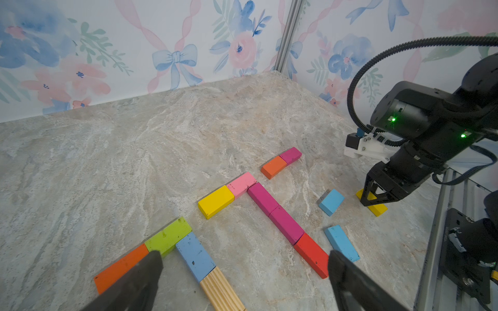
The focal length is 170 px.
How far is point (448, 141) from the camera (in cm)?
24.8
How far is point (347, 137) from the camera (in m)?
0.387
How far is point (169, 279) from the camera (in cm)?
23.8
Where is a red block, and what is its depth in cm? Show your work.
Pixel: (310, 251)
Edges: (307, 262), (322, 249)
Span in the image = √((322 - 307)² + (262 - 249)²) = 20 px
Actual span ≈ 3.2 cm
Distance from the camera = focal length × actual span / span in the image = 170 × 3.2 / 20 = 27.2 cm
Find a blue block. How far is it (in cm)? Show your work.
Pixel: (198, 259)
Edges: (183, 238), (207, 274)
Span in the image = √((207 - 183)² + (274 - 238)²) = 43 px
Actual span ≈ 5.9 cm
Distance from the camera = focal length × actual span / span in the image = 170 × 5.9 / 43 = 23.3 cm
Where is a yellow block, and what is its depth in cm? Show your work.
Pixel: (215, 202)
Edges: (201, 211), (230, 191)
Span in the image = √((230 - 201)² + (211 - 191)²) = 35 px
Actual span ≈ 6.2 cm
Distance from the camera = focal length × actual span / span in the image = 170 × 6.2 / 35 = 30.1 cm
